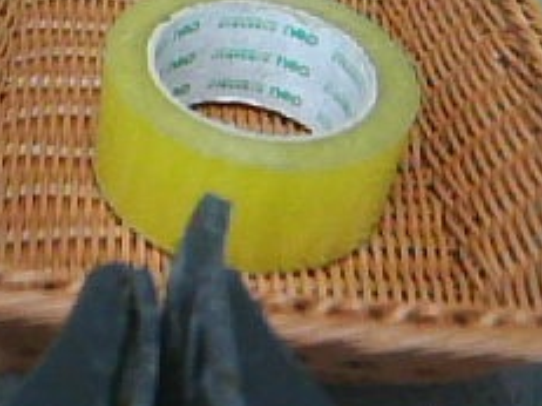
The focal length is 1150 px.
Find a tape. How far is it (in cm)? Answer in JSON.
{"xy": [280, 48], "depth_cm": 43.8}
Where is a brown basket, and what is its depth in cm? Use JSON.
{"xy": [515, 252], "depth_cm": 39.2}
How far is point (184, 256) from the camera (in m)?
0.12
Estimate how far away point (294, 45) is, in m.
0.43
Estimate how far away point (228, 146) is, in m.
0.36
